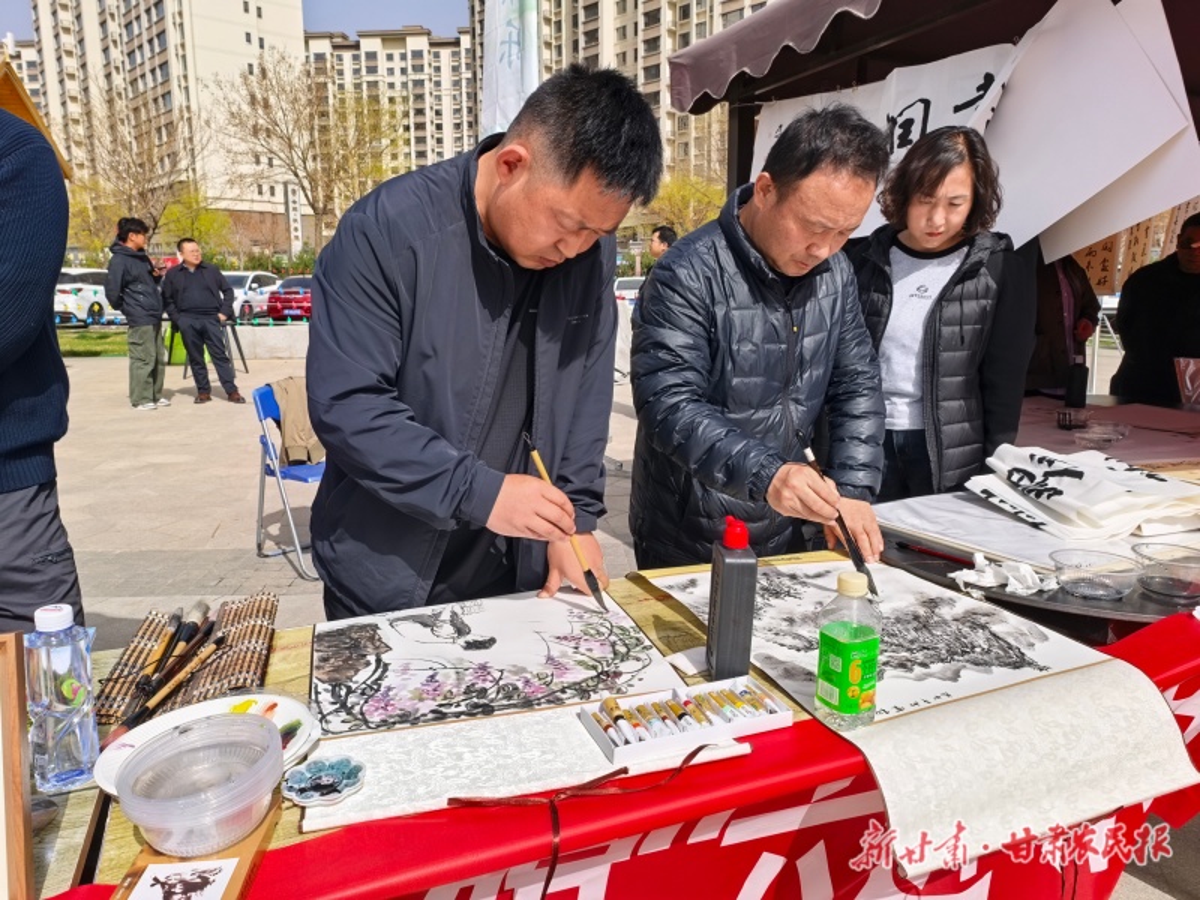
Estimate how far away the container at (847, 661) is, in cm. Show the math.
Endpoints: (853, 571), (843, 731)
Real span: about 17.2 cm
Apparent span = sqrt((853 - 843)^2 + (731 - 571)^2) = 160 px
Focal length: about 830 px
Depth = focal length * real span / apparent span = 830 * 17.2 / 160 = 89.2 cm
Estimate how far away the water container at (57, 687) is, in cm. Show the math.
Endpoints: (54, 603), (68, 791)
Real span: about 17.9 cm
Apparent span = sqrt((68 - 54)^2 + (791 - 603)^2) = 189 px
Depth = focal length * real span / apparent span = 830 * 17.9 / 189 = 78.6 cm
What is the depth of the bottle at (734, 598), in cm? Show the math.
Endpoints: (736, 517), (726, 679)
Real span: about 19.4 cm
Apparent span = sqrt((736 - 726)^2 + (679 - 517)^2) = 162 px
Depth = focal length * real span / apparent span = 830 * 19.4 / 162 = 99.4 cm
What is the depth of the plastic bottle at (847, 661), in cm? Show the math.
Endpoints: (853, 571), (843, 731)
Real span: about 17.2 cm
Apparent span = sqrt((853 - 843)^2 + (731 - 571)^2) = 160 px
Depth = focal length * real span / apparent span = 830 * 17.2 / 160 = 89.2 cm
